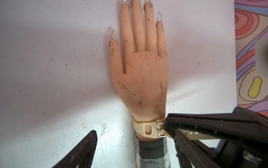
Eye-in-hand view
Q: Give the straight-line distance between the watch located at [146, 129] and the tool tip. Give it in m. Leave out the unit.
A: 0.052
